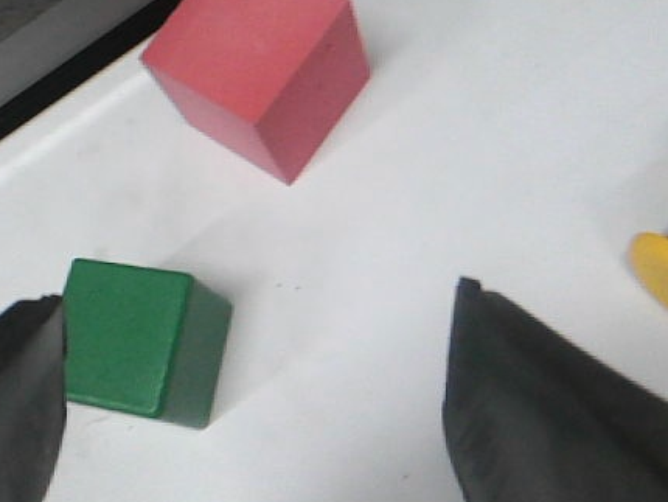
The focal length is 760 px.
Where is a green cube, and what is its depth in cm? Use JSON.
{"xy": [146, 330], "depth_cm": 26.2}
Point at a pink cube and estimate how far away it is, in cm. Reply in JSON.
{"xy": [257, 55], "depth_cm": 28.0}
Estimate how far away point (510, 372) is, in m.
0.095
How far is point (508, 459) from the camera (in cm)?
9.6
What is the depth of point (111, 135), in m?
0.359
